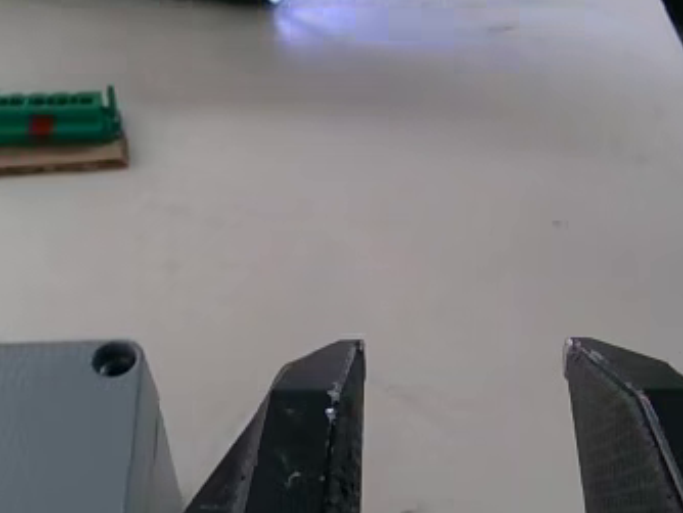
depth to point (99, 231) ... 240 mm
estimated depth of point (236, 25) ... 315 mm
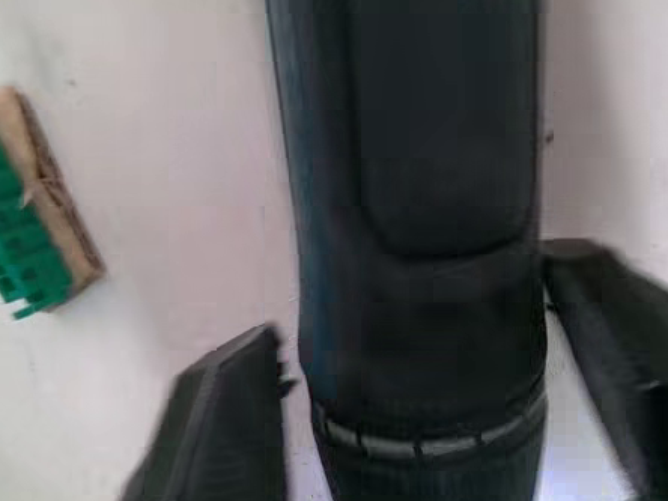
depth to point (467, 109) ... 77 mm
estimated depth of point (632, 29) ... 84 mm
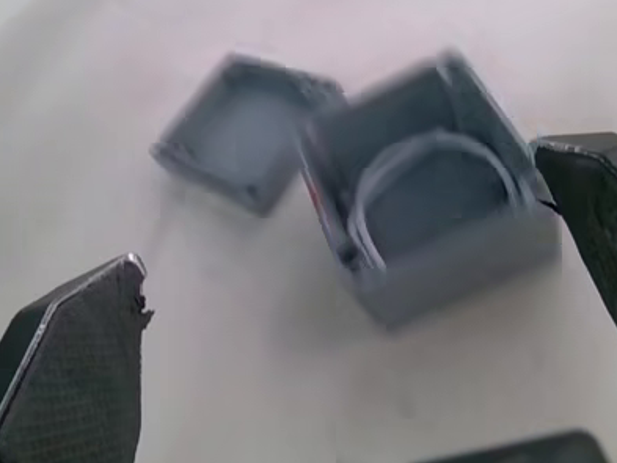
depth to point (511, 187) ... 209 mm
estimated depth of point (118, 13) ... 382 mm
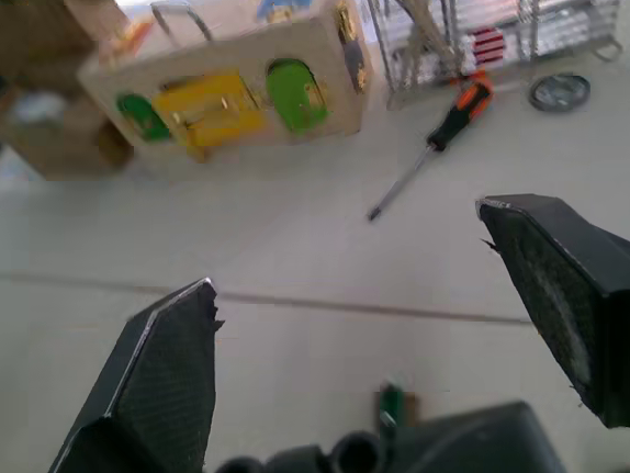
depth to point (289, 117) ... 435 mm
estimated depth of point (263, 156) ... 439 mm
